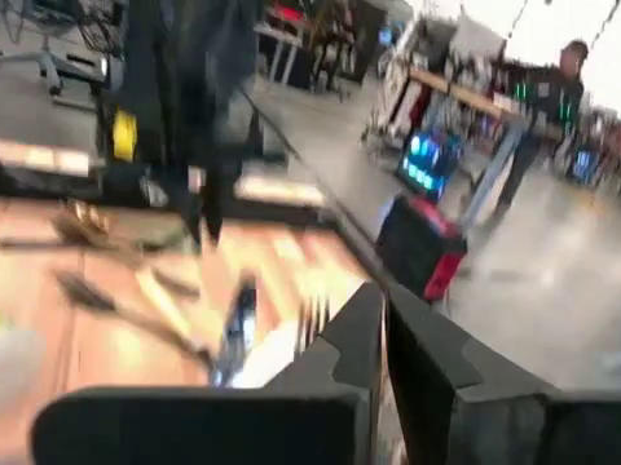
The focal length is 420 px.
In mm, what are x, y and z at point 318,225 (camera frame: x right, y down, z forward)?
(18, -14, 799)

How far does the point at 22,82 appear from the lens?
116.98 inches

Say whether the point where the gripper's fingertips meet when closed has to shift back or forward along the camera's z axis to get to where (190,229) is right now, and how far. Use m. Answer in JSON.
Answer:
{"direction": "forward", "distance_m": 0.326}

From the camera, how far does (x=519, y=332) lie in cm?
214.6

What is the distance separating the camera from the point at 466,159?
348.6 centimetres

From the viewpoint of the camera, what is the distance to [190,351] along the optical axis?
0.443 m

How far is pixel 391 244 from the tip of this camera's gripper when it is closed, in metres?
2.276

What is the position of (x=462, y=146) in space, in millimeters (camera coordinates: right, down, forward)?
(1308, -740, 3507)

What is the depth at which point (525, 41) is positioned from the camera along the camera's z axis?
377.7 centimetres

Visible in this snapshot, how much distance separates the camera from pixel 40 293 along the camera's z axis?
0.450m

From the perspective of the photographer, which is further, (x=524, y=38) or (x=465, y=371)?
(x=524, y=38)

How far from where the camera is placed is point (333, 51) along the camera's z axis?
481.2 centimetres

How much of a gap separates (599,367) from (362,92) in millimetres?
3945

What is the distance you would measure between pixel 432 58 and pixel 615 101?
1.860 m

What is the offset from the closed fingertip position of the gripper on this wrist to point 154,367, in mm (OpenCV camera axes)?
(-167, 111, 306)

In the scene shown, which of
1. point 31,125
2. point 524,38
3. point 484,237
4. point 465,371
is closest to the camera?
point 465,371

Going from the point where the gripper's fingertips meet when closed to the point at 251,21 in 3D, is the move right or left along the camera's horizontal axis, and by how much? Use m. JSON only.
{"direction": "left", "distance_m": 0.065}

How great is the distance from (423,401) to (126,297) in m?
0.471

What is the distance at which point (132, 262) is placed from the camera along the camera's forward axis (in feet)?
1.767

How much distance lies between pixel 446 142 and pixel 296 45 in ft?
7.517

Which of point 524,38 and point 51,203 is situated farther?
point 524,38

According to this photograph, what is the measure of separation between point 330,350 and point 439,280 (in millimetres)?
2120

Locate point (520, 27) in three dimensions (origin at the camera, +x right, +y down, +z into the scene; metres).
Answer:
(1.964, -1.918, 3.742)

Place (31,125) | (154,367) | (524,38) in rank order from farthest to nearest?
1. (524,38)
2. (31,125)
3. (154,367)

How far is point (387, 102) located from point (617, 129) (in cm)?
234.2

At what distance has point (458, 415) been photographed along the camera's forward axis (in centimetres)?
5.5

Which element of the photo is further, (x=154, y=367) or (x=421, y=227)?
(x=421, y=227)
